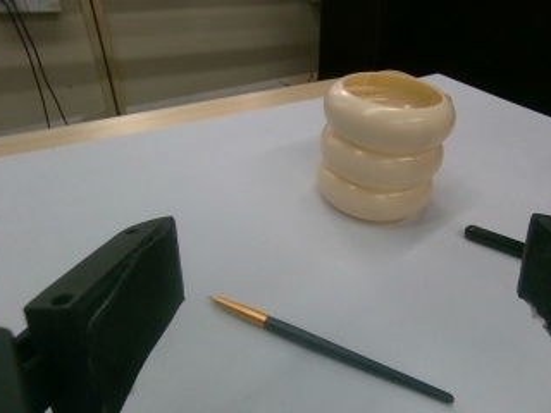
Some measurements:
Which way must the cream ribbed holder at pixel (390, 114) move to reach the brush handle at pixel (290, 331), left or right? left
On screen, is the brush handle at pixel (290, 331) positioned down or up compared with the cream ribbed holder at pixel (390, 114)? down
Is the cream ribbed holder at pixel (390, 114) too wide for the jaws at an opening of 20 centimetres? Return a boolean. False
